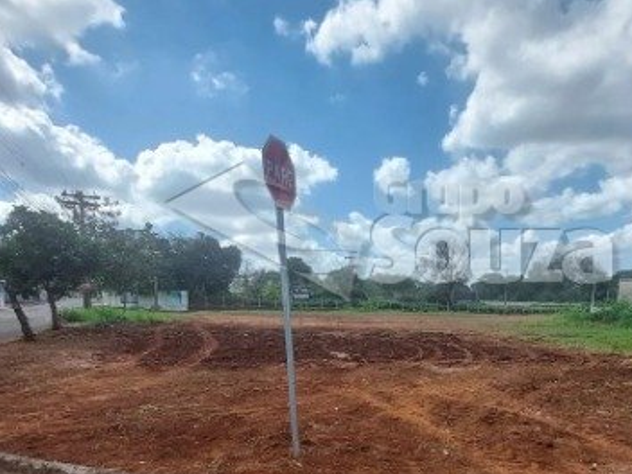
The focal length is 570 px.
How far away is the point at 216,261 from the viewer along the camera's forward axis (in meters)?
60.6

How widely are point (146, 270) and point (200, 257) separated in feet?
61.8

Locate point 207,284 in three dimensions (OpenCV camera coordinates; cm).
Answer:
(-1082, 488, 5988)

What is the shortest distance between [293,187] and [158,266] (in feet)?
168

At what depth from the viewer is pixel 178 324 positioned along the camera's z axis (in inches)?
1040

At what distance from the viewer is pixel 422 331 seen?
22842 mm

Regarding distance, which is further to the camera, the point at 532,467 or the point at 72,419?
the point at 72,419

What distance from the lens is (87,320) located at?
2664 centimetres

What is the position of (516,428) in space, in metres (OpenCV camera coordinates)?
(2.16, 2.07, 5.88)

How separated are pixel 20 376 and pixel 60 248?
9237mm

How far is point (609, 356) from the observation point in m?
13.3

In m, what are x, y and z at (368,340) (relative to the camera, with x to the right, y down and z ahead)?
(1.69, 3.23, 17.61)

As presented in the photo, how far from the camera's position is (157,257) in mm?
52893

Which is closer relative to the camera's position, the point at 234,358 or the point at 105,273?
the point at 234,358

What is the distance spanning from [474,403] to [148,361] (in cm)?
764

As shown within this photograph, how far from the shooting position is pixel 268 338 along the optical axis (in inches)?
710

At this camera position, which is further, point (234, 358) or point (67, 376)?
point (234, 358)

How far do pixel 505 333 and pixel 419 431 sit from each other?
17.6 meters

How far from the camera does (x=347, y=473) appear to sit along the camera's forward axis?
4.60 metres

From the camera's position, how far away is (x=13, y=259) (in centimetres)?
1819

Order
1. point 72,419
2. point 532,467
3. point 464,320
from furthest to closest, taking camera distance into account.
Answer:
1. point 464,320
2. point 72,419
3. point 532,467

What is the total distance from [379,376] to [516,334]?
12919mm

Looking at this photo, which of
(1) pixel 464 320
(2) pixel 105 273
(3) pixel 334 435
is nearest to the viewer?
(3) pixel 334 435
